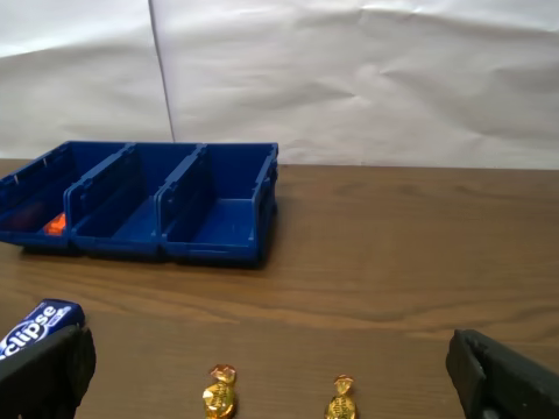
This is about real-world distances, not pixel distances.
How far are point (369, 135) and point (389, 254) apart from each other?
22.9 cm

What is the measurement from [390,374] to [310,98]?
39.7cm

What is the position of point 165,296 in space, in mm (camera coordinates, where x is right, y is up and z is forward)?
(-108, -83, 362)

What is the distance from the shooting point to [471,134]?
54.5 centimetres

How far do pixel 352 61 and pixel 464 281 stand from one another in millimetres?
323

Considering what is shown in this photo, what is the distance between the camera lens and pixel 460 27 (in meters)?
0.484

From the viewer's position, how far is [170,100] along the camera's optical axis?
0.588 metres

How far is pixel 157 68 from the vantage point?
0.565 metres

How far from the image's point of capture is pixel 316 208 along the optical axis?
0.494 metres

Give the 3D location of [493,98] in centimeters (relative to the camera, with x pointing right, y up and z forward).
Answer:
(28.9, 15.0, 51.8)

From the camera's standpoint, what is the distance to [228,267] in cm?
39.5

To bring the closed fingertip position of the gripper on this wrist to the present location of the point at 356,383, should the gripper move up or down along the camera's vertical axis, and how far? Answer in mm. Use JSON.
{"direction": "down", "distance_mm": 94}

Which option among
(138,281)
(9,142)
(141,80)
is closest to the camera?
(138,281)

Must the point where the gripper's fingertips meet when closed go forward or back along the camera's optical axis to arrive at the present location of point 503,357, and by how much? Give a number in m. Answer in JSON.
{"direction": "back", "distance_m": 0.019}

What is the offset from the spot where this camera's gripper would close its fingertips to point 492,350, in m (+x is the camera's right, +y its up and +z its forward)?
(0.048, 0.000, -0.016)

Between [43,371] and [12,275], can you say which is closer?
[43,371]

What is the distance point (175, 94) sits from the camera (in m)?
0.583

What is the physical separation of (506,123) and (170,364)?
52.3 centimetres

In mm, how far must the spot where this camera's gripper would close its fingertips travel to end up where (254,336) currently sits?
228

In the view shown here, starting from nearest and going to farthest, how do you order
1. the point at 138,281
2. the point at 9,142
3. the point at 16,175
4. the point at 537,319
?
the point at 537,319, the point at 138,281, the point at 16,175, the point at 9,142

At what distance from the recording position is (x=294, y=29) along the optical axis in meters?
0.514

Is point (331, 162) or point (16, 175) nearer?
point (16, 175)

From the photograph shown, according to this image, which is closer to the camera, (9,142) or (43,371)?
(43,371)

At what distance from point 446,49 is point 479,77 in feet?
0.193

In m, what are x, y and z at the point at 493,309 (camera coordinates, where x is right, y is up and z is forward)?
(0.186, -0.087, 0.331)

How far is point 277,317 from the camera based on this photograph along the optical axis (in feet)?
1.091

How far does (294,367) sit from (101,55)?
1.739 ft
